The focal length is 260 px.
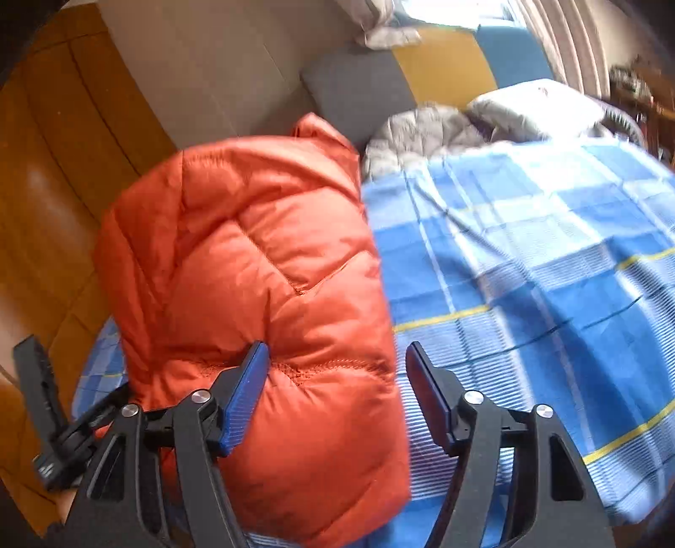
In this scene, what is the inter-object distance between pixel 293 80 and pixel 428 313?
134.4cm

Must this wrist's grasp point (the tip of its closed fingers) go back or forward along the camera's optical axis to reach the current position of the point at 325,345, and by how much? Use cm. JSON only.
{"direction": "back", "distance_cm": 2.1}

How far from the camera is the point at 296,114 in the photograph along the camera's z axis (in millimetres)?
1146

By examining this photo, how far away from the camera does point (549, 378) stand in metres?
0.140

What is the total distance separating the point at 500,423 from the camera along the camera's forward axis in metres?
0.057

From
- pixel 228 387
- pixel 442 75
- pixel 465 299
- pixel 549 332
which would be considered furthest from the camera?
pixel 442 75

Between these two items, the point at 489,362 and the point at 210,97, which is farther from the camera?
the point at 210,97

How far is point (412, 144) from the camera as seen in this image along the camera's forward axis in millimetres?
728

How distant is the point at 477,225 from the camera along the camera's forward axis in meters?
0.279

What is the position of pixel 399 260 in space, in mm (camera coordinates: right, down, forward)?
(70, -25, 292)

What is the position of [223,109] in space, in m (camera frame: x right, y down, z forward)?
(-0.652, -0.985, 1.135)

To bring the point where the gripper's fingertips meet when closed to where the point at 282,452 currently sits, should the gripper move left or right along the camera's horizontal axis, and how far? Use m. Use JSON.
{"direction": "left", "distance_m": 0.023}

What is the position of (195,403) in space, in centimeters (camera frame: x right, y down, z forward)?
(-4.4, 3.8, 6.6)

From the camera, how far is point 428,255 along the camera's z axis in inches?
11.02

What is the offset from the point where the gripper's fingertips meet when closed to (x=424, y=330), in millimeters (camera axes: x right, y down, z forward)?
(76, 6, 93)

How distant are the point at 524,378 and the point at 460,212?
22.7 centimetres

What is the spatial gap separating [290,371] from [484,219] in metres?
0.290

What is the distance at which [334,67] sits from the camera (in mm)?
772

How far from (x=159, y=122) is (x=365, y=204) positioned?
1.624 m

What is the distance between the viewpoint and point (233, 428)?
0.067 metres

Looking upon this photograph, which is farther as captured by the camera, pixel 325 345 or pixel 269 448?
pixel 325 345

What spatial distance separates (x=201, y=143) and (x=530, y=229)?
170.3cm

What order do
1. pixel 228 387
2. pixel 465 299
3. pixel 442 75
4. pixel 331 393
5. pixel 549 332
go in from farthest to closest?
pixel 442 75 → pixel 465 299 → pixel 549 332 → pixel 331 393 → pixel 228 387

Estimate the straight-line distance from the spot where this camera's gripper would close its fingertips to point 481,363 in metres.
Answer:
0.126

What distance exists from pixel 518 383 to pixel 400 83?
1.054 meters

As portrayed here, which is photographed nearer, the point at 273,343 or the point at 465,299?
the point at 273,343

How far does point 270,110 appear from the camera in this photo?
1.136 metres
